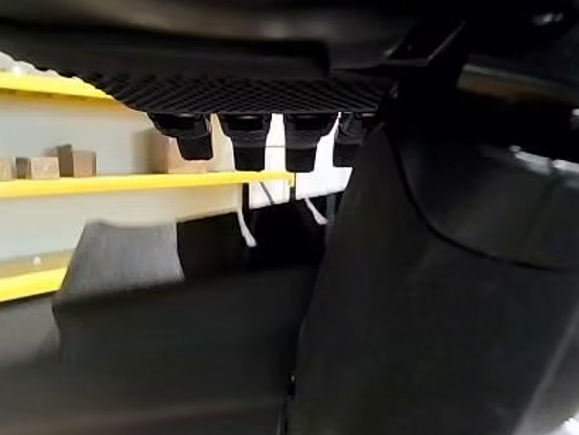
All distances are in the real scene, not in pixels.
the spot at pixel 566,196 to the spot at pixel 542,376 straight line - 3.4 cm
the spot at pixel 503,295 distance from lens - 6.3 cm
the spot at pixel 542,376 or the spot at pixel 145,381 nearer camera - The spot at pixel 542,376
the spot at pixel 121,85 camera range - 7.1 cm
